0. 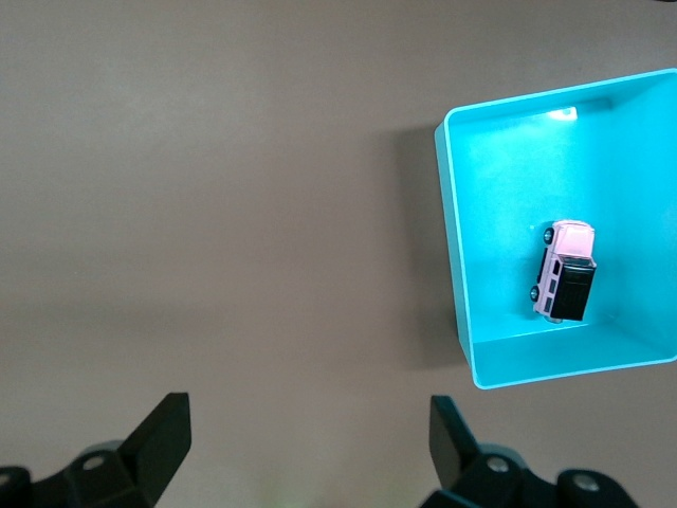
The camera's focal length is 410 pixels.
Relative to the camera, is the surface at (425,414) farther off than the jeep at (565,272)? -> yep
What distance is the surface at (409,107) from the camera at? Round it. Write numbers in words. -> fifty-one centimetres
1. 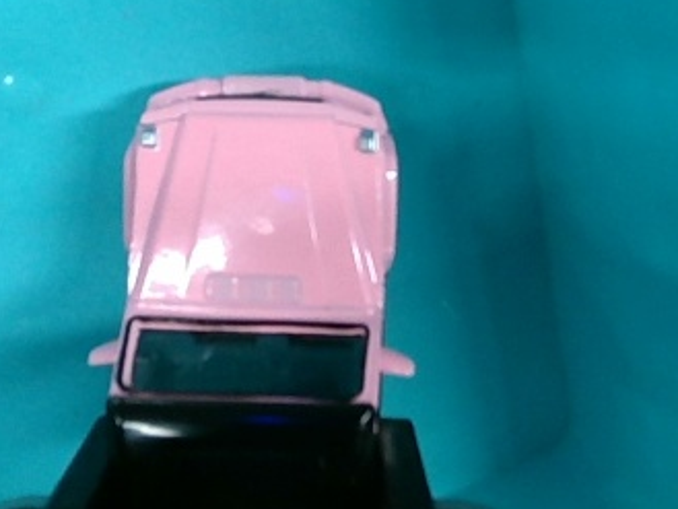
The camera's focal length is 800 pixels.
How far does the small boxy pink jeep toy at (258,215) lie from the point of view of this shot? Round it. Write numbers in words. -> fourteen centimetres
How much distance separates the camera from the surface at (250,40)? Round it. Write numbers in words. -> seventeen centimetres
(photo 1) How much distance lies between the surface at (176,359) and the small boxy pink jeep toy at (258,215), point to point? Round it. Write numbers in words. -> three centimetres
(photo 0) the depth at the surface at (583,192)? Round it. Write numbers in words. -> fifty-three centimetres
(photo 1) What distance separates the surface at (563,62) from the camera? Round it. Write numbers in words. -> eighteen centimetres
